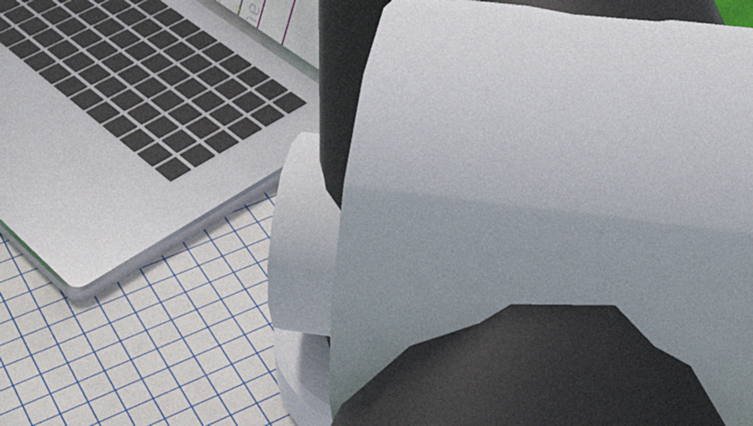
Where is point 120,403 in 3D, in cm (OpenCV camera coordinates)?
(-13.6, 10.1, 66.9)

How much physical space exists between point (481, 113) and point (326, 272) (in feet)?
1.147

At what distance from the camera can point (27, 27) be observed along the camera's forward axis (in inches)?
35.08

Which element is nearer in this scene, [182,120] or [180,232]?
[180,232]

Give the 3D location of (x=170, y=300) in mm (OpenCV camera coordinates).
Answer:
(-118, 50, 722)

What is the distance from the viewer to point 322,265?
574 millimetres

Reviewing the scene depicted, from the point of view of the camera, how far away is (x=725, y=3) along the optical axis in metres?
2.299

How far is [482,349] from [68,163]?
60.8 centimetres

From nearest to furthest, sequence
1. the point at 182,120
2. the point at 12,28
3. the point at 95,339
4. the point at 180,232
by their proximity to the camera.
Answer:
the point at 95,339
the point at 180,232
the point at 182,120
the point at 12,28

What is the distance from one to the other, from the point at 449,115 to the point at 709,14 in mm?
80

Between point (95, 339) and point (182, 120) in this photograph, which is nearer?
point (95, 339)

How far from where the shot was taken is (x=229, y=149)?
798 millimetres

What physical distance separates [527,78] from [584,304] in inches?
1.71

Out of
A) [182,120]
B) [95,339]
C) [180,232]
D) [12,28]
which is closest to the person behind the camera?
[95,339]

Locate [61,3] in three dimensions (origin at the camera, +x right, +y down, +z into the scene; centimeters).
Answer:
(-22.8, -15.1, 91.4)

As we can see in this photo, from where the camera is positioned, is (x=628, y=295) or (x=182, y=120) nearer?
(x=628, y=295)

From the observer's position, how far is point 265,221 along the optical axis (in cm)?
76.8

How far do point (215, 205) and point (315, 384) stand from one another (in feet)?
0.558

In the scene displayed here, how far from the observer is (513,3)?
27.0 centimetres

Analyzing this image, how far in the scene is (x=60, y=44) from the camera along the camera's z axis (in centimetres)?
87.7

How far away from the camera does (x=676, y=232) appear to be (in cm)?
21.9

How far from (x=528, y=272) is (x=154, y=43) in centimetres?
69.1

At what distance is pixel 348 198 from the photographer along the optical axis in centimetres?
22.7
